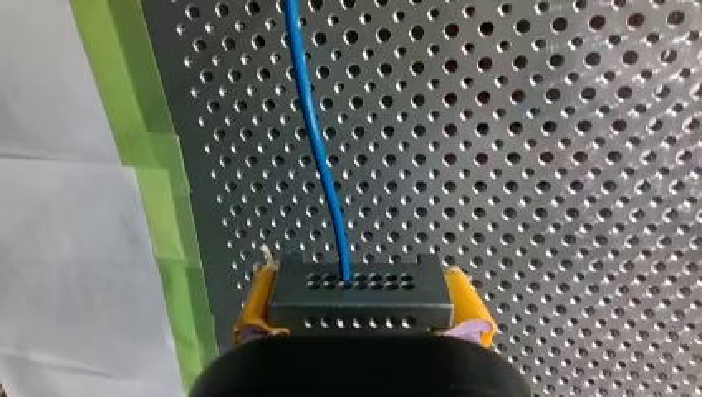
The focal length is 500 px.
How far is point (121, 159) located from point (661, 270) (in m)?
0.40

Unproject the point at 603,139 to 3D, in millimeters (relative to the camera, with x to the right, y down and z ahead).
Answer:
(155, -45, 310)

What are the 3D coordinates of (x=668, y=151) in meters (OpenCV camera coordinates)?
(0.193, -0.037, 0.306)

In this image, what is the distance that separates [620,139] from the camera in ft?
1.01

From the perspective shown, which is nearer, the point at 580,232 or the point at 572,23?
the point at 572,23

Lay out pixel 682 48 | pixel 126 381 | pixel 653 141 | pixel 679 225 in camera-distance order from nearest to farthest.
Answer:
pixel 682 48, pixel 653 141, pixel 679 225, pixel 126 381

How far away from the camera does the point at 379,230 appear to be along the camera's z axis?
0.37m

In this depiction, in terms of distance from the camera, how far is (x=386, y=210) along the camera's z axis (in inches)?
14.11

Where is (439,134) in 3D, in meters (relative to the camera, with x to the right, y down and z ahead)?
(0.056, -0.051, 0.326)

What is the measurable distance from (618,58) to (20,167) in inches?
17.17

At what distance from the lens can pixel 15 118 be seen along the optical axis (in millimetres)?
380

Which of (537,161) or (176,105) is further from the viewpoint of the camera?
(176,105)

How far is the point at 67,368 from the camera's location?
531mm

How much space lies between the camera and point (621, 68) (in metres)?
0.29

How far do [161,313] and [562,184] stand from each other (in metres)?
0.35

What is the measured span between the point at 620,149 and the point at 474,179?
3.51 inches

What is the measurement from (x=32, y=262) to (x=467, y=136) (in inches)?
15.95

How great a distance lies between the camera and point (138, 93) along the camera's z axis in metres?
0.35

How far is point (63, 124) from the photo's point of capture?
0.37 m

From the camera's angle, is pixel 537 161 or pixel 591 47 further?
pixel 537 161

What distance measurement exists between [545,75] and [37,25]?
335 millimetres

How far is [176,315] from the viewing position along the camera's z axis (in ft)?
1.46

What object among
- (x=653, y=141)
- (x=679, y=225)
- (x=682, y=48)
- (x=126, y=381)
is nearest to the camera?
(x=682, y=48)
